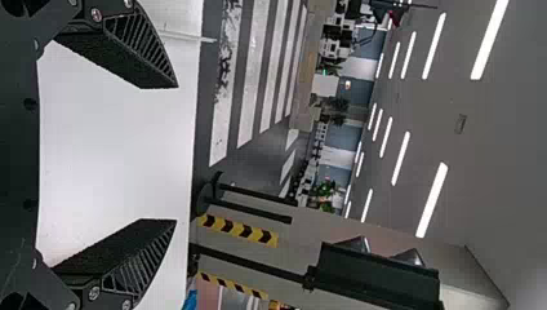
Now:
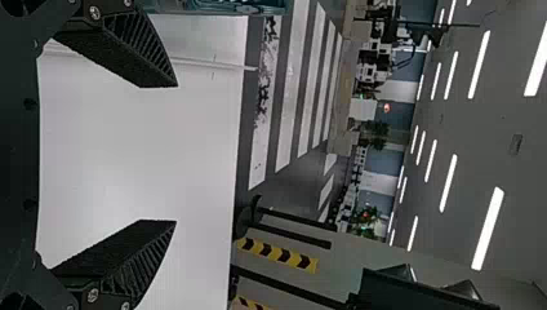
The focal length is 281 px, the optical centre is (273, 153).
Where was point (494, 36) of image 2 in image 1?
[449, 19]
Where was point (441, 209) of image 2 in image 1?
[393, 183]
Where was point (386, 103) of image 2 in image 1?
[347, 80]
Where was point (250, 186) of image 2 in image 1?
[211, 163]
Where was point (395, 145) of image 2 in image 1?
[354, 121]
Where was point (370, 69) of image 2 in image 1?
[334, 44]
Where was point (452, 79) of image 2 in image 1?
[409, 59]
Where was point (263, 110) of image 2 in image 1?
[225, 83]
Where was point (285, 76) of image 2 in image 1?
[248, 49]
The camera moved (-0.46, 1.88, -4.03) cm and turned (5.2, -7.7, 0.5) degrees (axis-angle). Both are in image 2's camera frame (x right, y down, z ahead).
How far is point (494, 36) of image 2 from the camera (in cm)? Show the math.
Same point in image 1: (449, 19)
Lens distortion: small
With the camera's turn undone = (449, 19) rotated by (-5.2, 7.7, -0.5) degrees = (497, 36)
Parallax in x = 497 - 494 = 3 px, too small to triangulate
Depth: about 480.8 cm
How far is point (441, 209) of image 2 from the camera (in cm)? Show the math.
Same point in image 1: (393, 183)
Lens distortion: small
With the camera's turn undone = (393, 183) rotated by (-5.2, 7.7, -0.5) degrees = (443, 211)
Parallax in x = 443 - 441 = 2 px, too small to triangulate
Depth: about 591.2 cm
